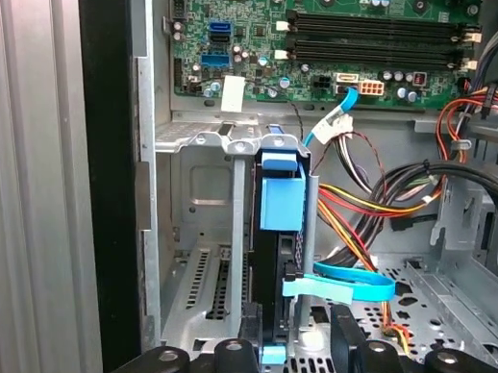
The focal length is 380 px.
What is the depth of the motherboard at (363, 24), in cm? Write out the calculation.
Actual size ≈ 23.9 cm
Opposite edges: (172, 24), (476, 24)
Size in the image = 476 − 172 = 304 px
Distance from the camera = focal length × actual size ÷ size in the image = 380 × 23.9 ÷ 304 = 29.9 cm
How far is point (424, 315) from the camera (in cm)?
28.2
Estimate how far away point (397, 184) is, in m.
0.294
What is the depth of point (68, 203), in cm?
34.1
